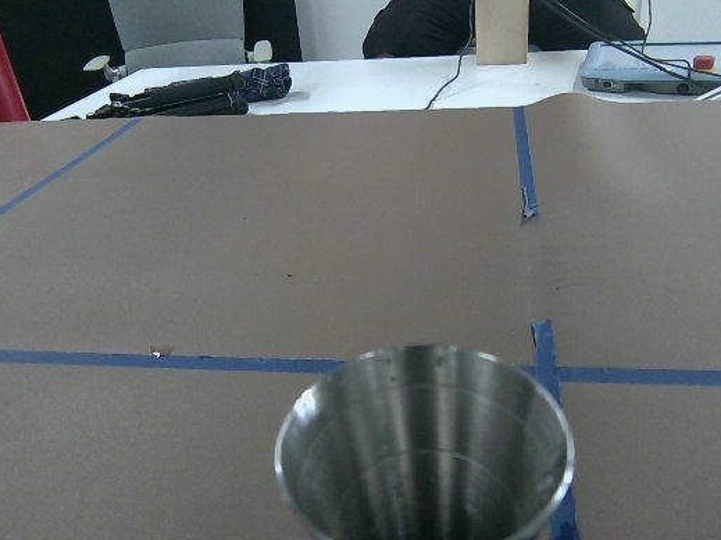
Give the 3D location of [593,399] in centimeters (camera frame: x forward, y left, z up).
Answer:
(27.4, -10.0, -5.5)

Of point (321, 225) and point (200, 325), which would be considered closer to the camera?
point (200, 325)

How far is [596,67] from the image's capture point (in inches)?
39.21

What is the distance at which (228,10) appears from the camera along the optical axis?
2.217 meters

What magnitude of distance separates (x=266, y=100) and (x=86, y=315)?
0.789 metres

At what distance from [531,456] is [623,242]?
0.298 m

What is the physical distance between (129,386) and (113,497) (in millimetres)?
68

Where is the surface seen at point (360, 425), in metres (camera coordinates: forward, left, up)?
(0.130, 0.000, -0.031)

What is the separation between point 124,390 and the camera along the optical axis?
1.027 feet

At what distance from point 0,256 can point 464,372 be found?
0.421 m

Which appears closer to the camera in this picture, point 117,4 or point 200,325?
point 200,325

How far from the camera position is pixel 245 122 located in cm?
66.3

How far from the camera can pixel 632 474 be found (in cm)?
23.8

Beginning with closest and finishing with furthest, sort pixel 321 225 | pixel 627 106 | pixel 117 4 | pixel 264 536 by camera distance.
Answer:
pixel 264 536 → pixel 321 225 → pixel 627 106 → pixel 117 4

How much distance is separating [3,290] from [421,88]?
2.696 ft

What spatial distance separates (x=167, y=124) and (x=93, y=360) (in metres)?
0.409

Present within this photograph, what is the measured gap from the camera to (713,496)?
22.5cm

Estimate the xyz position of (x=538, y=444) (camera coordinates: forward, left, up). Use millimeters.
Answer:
(117, -32, -32)

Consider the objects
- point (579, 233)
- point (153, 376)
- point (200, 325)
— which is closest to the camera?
point (153, 376)

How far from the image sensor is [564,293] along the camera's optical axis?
344mm

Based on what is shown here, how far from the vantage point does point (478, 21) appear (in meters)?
1.151

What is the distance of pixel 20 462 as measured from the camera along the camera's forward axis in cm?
27.9

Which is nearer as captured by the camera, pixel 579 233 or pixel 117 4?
pixel 579 233
